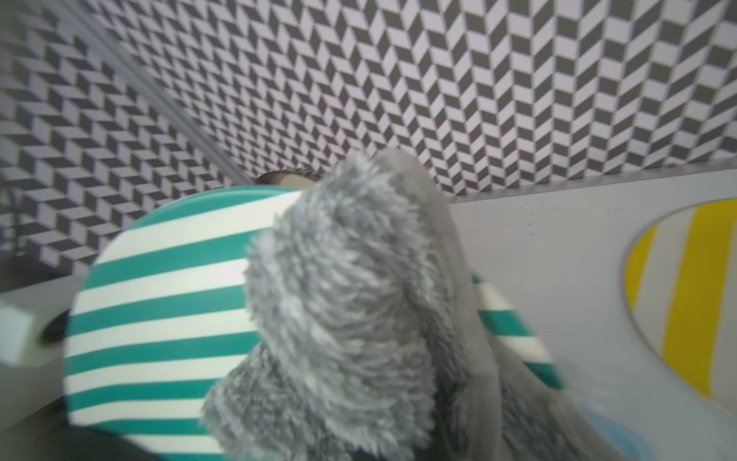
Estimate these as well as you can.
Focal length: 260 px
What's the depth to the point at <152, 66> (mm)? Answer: Somewhere near 485 mm.
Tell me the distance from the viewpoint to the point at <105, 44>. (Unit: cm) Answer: 45.2 cm, roughly.
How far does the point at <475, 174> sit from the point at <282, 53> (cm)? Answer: Around 37.1 cm, point to point.
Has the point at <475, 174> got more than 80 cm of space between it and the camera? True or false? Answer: False.
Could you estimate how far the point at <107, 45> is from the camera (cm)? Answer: I'd say 45.4 cm.
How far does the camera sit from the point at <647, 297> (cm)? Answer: 30.0 cm from the camera.
